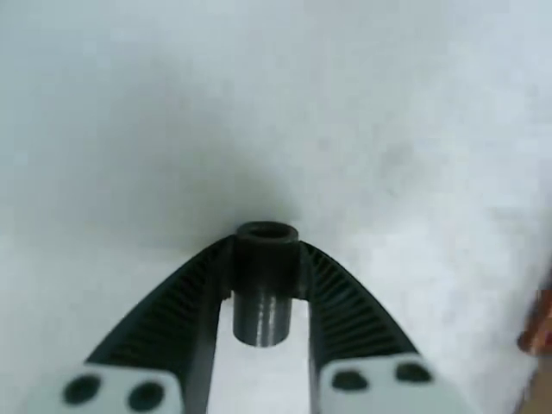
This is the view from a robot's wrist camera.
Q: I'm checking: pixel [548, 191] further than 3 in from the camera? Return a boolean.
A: true
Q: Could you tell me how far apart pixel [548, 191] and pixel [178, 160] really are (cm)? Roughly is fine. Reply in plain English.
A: A string stretched from pixel [548, 191] to pixel [178, 160] would measure 14 cm.
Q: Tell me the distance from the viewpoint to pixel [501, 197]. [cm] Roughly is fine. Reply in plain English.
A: Along the camera's viewing axis, pixel [501, 197] is 15 cm out.
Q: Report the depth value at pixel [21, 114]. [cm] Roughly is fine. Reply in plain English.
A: From where the picture was taken, pixel [21, 114] is about 12 cm away.
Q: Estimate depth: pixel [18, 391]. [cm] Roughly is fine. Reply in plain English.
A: The depth of pixel [18, 391] is 14 cm.
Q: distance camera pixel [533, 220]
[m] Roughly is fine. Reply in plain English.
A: Measured from the camera, pixel [533, 220] is 0.16 m away.
